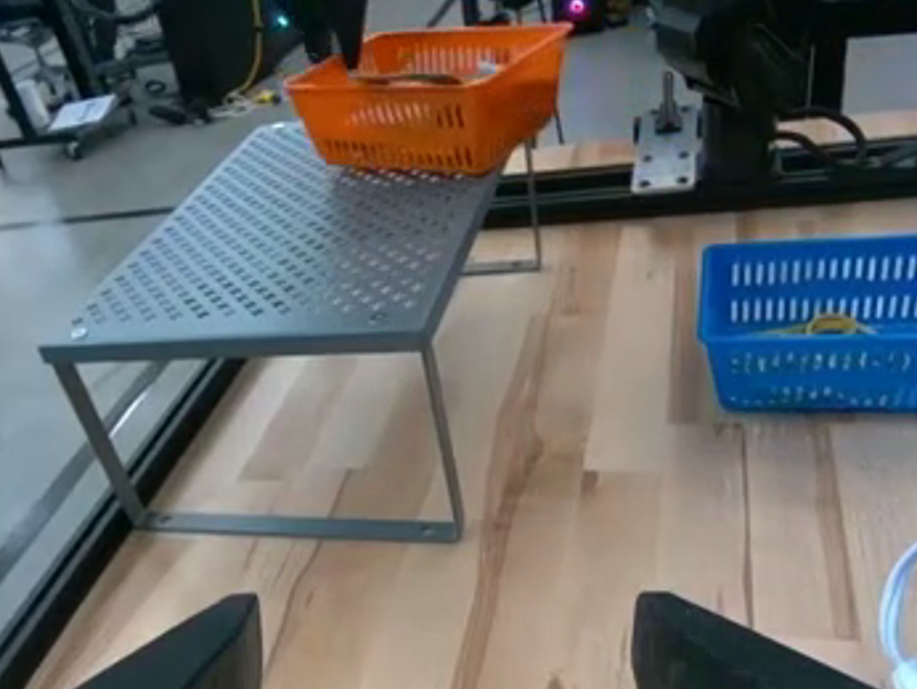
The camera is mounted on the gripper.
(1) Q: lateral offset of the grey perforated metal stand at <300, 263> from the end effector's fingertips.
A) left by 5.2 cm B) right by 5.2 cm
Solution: A
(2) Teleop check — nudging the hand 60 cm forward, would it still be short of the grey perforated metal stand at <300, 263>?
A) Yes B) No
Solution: B
